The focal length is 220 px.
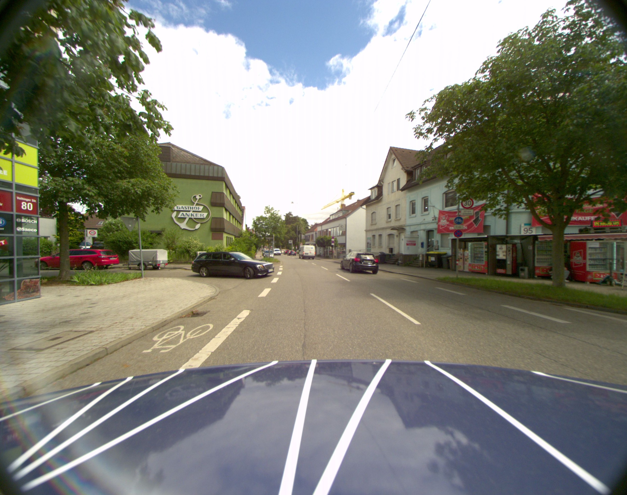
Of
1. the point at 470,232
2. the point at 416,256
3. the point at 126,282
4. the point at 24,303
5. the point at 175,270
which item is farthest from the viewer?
the point at 416,256

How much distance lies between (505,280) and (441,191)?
9045 mm

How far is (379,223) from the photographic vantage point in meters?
27.9

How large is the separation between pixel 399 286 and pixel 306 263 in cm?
1627

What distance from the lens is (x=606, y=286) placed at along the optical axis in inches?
386

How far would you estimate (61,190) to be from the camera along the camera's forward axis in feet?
29.0

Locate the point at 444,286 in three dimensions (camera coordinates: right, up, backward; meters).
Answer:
(6.27, -1.77, -10.66)

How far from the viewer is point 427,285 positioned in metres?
10.6

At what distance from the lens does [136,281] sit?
1130 centimetres

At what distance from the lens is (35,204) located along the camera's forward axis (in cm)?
709

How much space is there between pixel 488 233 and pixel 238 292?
15879 mm

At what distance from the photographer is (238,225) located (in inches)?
1603

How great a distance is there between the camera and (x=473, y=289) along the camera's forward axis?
31.3 ft

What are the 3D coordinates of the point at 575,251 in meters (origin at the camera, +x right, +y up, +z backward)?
(12.55, -0.08, -10.60)

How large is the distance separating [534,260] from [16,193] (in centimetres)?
2136

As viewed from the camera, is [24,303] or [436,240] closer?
[24,303]

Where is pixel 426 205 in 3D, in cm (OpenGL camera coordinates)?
(1174, 469, -2313)

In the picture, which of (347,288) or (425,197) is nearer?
(347,288)

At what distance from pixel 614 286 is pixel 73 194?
76.5ft

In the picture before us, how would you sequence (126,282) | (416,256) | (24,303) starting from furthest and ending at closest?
(416,256) > (126,282) > (24,303)

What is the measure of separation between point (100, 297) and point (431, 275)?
16447mm

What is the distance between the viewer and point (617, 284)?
32.1ft

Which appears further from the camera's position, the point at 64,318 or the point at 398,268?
the point at 398,268
